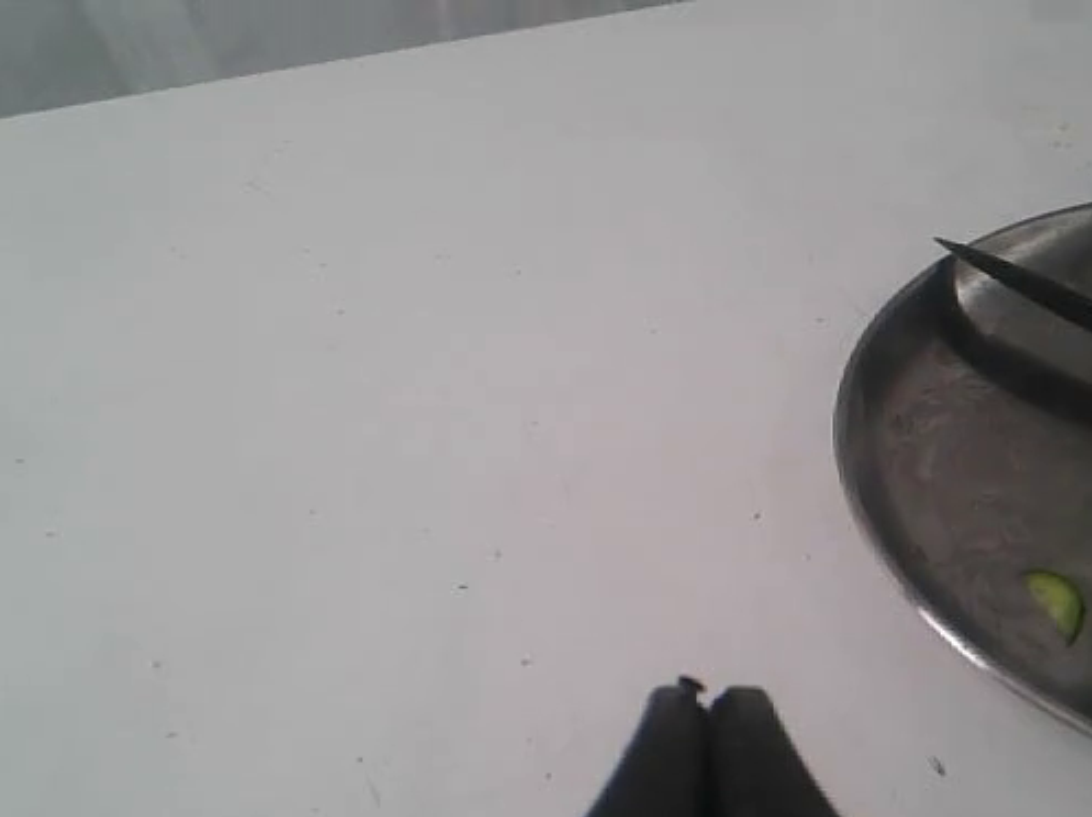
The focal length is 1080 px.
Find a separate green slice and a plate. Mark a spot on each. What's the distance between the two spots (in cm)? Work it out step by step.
Separate green slice: pixel (1055, 594), depth: about 29.1 cm
Plate: pixel (1000, 438), depth: about 34.2 cm
Gap across the image: about 4.4 cm
Depth gap = 34.2 - 29.1 = 5.1 cm
Distance = sqrt(gap across the image^2 + depth gap^2) = sqrt(4.4^2 + 5.1^2) = 6.7 cm
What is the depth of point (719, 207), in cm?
47.8
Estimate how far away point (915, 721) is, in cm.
26.7
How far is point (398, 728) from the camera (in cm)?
27.9
